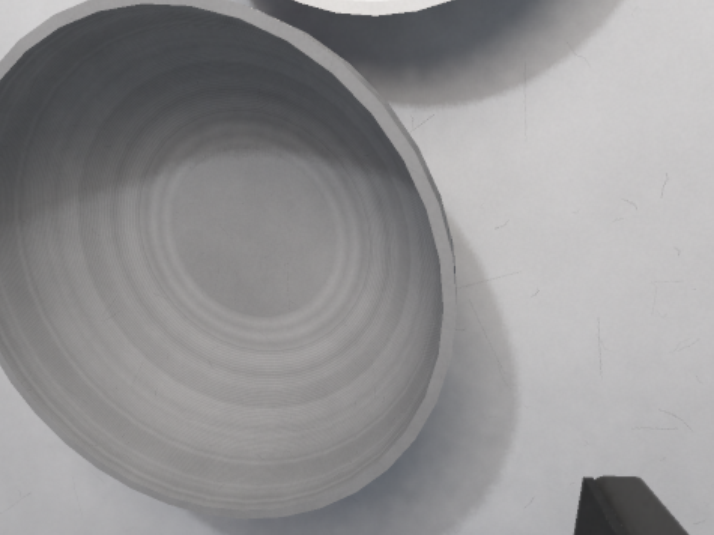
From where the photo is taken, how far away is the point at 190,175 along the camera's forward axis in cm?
21.1

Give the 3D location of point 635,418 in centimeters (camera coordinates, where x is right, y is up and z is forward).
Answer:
(8.2, -4.5, 20.2)

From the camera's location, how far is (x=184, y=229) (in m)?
0.218

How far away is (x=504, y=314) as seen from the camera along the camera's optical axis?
202mm

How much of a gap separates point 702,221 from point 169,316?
0.164 m

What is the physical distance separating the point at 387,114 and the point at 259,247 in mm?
84

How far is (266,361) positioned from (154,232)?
0.057 m

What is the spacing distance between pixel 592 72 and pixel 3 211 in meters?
0.169

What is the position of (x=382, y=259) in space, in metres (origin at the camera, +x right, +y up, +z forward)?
(0.007, 0.002, 0.197)

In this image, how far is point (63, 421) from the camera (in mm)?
201

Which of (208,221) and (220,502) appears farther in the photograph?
(208,221)

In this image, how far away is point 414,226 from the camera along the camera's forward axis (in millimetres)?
180

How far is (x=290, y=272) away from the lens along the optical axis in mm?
212

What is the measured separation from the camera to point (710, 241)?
0.180m

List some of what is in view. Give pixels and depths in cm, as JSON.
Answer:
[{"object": "bowl", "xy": [205, 253], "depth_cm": 21.9}]

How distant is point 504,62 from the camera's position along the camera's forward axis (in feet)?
0.588
